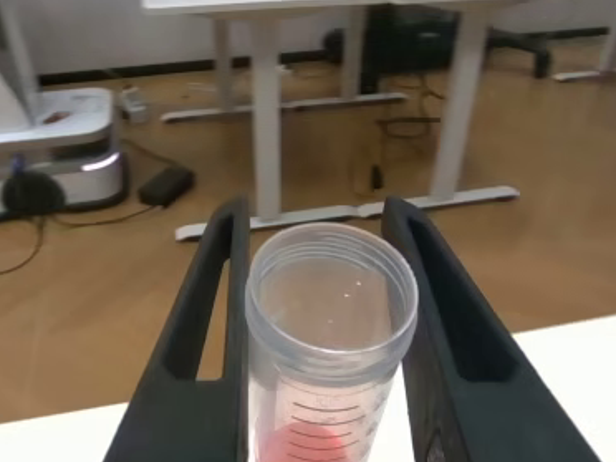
1. How far is it from the spot at [257, 206] over to the spot at [525, 262], in m? Tell me briefly.
Best guess: 0.82 m.
2. Please verify whether the lens is less than 0.68 m from the spot at [525, 262]. Write 1 for yes and 0 for no.
0
3. Tell me how far into the scene the spot at [285, 226] sits, measured from the camera. Report lengths in m. Answer in a sentence.
The camera is 1.73 m from the spot at [285, 226].
4. camera to the spot at [121, 19] longer than camera to the spot at [562, 202]? Write 1 for yes and 0 for no.
1
